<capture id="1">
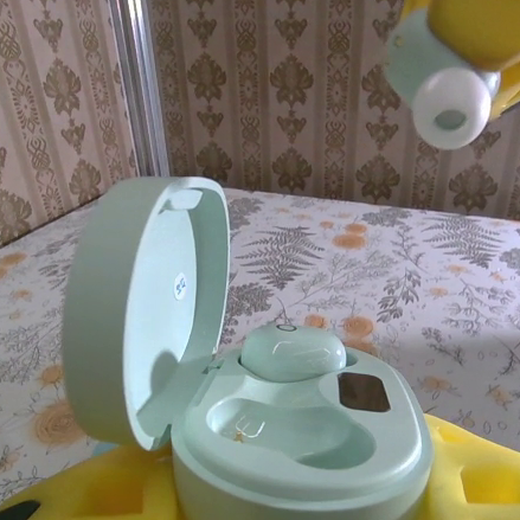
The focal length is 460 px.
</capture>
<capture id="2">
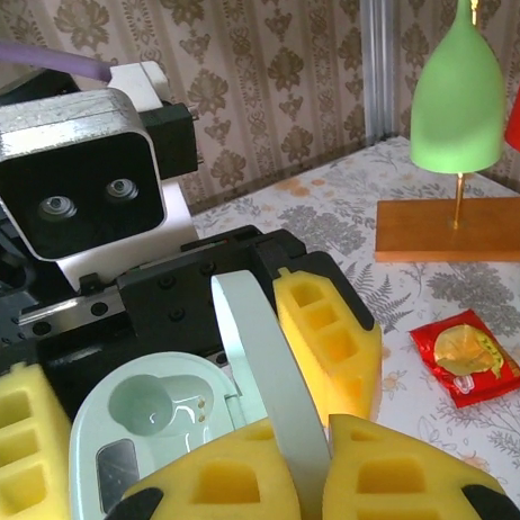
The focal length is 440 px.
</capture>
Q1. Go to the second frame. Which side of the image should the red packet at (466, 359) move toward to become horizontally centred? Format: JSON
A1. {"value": "left"}

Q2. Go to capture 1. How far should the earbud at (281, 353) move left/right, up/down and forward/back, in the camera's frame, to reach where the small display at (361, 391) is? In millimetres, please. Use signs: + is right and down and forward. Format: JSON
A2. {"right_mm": 14, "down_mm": 5, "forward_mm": -7}

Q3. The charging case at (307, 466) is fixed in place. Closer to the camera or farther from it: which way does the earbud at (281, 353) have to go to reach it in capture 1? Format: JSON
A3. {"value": "closer"}

